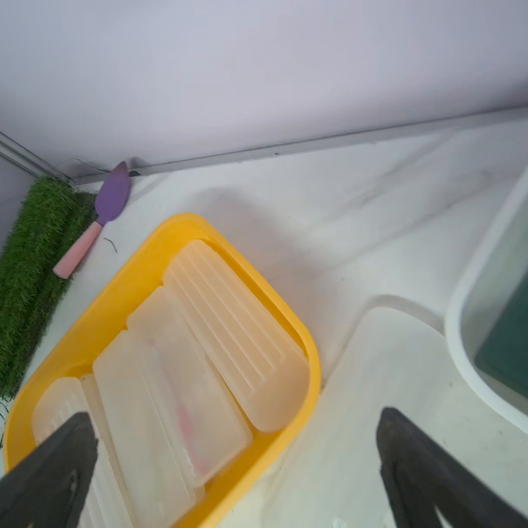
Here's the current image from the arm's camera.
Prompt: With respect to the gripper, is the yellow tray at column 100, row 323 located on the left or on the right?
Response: left

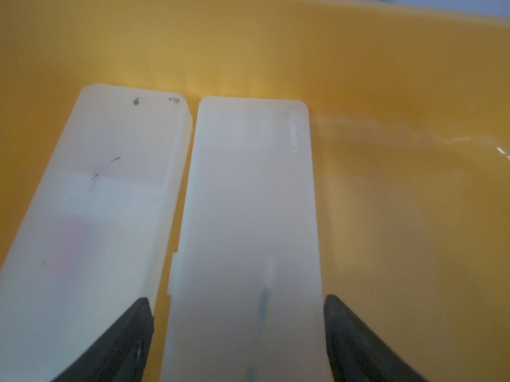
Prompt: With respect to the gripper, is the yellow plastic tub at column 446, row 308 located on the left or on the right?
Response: right

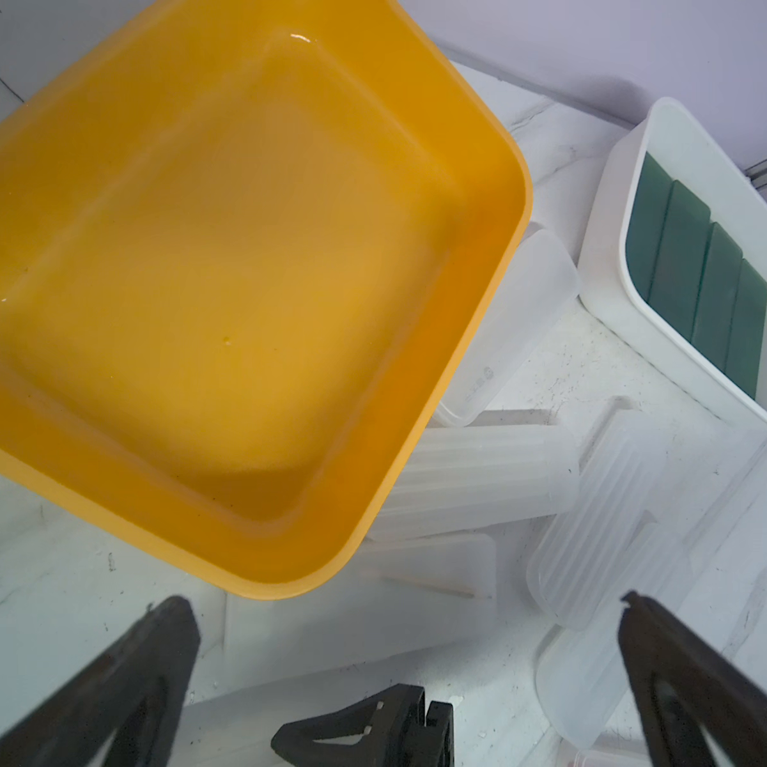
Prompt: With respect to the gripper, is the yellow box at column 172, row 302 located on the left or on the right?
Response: left

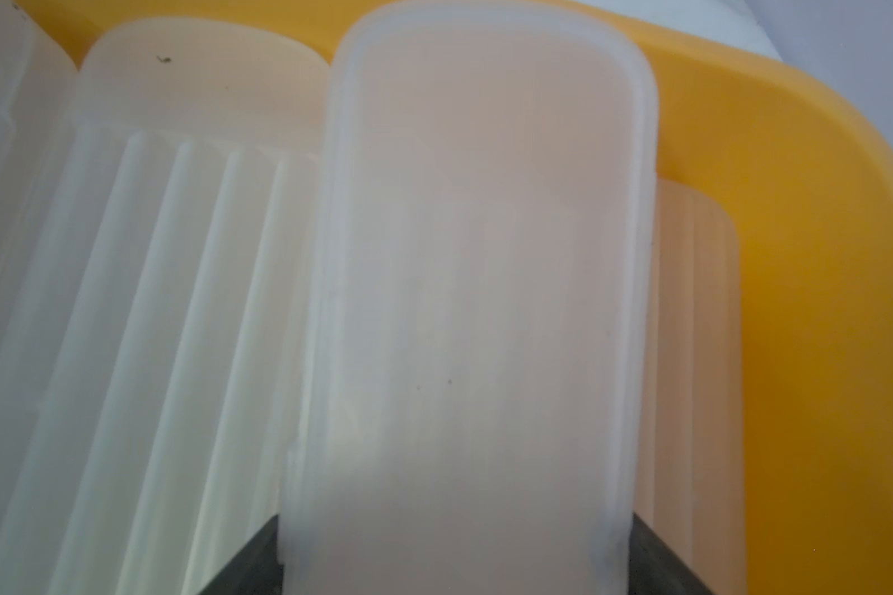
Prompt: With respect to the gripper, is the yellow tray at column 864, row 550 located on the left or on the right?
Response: right

